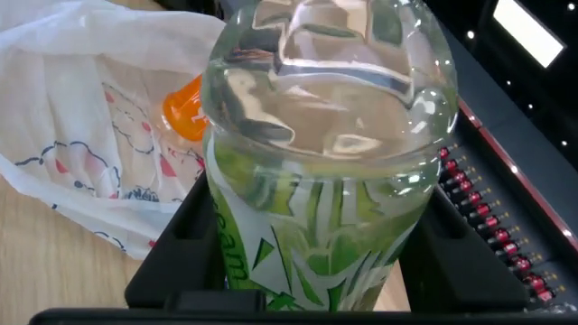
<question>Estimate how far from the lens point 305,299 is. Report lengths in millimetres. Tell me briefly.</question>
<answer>Relative to the camera, point 305,299 sits at a depth of 84 millimetres.</answer>
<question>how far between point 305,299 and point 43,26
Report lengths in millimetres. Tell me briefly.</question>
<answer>Taking depth into account, point 305,299 and point 43,26 are 276 millimetres apart.</answer>
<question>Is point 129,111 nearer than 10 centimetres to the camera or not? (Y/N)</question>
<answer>N</answer>
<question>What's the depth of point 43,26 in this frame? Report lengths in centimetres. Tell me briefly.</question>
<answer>Looking through the camera, point 43,26 is about 22.5 centimetres away.</answer>
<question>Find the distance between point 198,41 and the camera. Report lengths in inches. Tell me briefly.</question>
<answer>In this image, the depth of point 198,41 is roughly 14.8 inches.</answer>
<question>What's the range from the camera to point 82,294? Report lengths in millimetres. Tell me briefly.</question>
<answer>Relative to the camera, point 82,294 sits at a depth of 187 millimetres.</answer>
